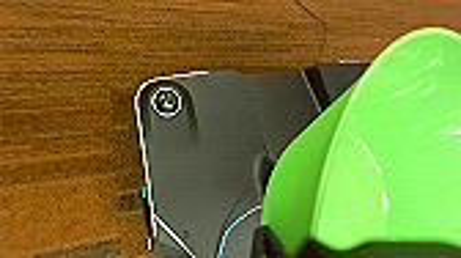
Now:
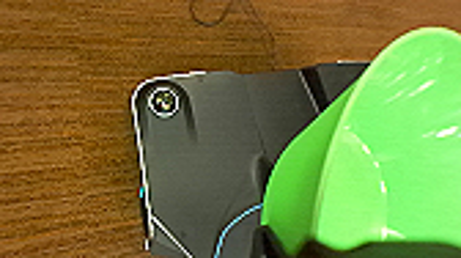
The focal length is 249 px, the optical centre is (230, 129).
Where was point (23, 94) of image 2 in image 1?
[20, 44]
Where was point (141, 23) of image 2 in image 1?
out of view
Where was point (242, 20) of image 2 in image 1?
out of view
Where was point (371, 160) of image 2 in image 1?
moved
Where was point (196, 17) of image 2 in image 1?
out of view
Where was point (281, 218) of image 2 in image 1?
on the gripper
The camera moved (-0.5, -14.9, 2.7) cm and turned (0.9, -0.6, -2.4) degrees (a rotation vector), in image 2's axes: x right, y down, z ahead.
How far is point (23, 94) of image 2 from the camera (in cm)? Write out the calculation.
In image 1: (20, 44)
Lens distortion: small
Corrected for the turn = (20, 44) rotated by (-0.9, 0.6, 2.4) degrees = (29, 41)
Shift in y = 41 − 94 = -53 px
Pixels from centre = 41 − 129 = -88 px
Depth = (focal length × move down − pixels from centre × move ahead) / shift = (249 × (-14.9) − (-88) × 2.7) / (-53) = (-3710.1 − (-237.6)) / (-53) = -3472.5 / (-53) = 65.5 cm
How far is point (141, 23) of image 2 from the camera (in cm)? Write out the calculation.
In image 1: out of view, so can't triangulate
Depth by eye ≈ 73.8 cm
